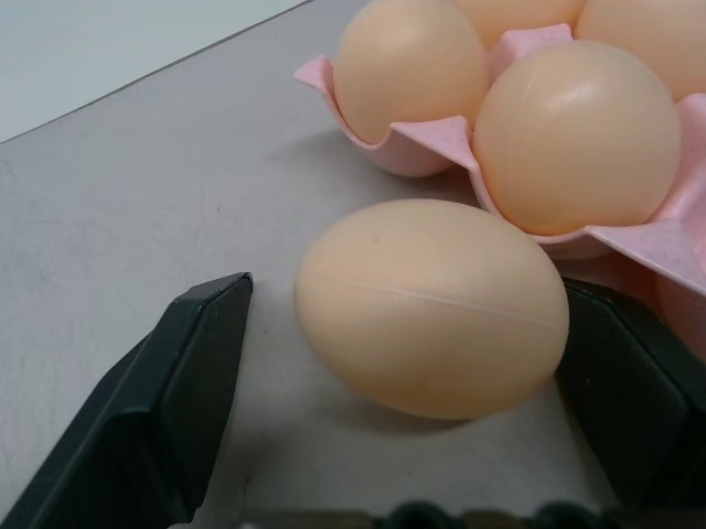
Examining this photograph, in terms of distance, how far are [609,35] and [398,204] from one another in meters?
0.069

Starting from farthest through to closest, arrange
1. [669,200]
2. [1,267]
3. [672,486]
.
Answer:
[1,267] → [669,200] → [672,486]

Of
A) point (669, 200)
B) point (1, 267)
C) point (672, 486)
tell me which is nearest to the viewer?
point (672, 486)

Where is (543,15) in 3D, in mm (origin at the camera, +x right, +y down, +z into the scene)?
(49, -64, 110)

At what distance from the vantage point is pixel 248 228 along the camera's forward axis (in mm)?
117

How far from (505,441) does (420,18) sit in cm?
9.0

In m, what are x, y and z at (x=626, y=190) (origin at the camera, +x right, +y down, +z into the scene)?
(0.049, -0.014, 0.078)

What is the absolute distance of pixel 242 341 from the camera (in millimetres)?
97

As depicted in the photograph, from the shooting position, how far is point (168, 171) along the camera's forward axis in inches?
5.17

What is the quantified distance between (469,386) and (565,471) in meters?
0.032

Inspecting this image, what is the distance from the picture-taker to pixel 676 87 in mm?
96

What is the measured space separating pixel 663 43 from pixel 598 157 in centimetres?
4.3

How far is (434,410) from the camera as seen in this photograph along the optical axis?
0.234 ft

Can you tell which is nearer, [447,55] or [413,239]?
[413,239]

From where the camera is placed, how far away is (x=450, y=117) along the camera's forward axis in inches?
3.77

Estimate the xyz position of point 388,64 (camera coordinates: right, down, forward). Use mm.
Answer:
(8, -43, 92)

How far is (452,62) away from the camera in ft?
0.310

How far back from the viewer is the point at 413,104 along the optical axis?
0.094 meters

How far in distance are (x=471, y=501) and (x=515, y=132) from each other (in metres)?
0.068

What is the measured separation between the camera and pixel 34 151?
139mm

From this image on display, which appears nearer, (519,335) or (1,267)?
(519,335)

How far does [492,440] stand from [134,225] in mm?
104

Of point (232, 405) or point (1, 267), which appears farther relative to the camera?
point (1, 267)
